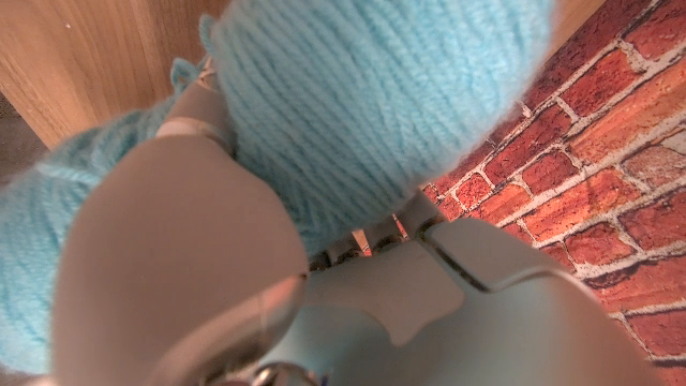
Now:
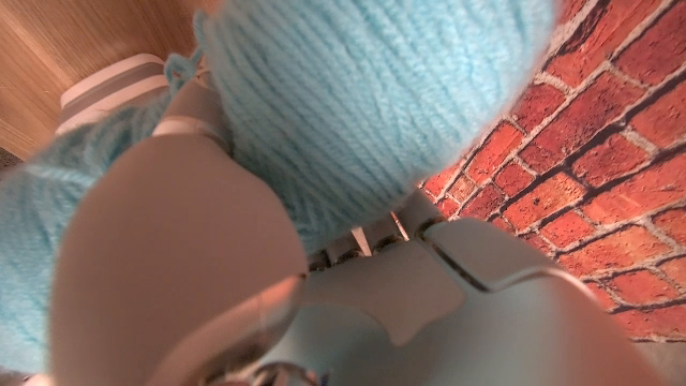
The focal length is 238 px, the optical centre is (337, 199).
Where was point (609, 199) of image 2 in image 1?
out of view
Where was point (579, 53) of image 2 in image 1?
[599, 293]
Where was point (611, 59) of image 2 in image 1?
[625, 315]
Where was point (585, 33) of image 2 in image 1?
[608, 283]
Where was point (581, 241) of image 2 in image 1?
out of view
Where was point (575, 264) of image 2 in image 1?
out of view
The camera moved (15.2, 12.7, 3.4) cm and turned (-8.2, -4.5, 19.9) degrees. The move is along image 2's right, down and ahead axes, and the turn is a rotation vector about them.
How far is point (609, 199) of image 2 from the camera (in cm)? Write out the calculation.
In image 1: out of view, so can't triangulate
Depth ≈ 41.9 cm
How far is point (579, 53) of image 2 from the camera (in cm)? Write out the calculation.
In image 1: (599, 293)
Lens distortion: small, but non-square pixels can throw off triangulation
Depth ≈ 36.4 cm
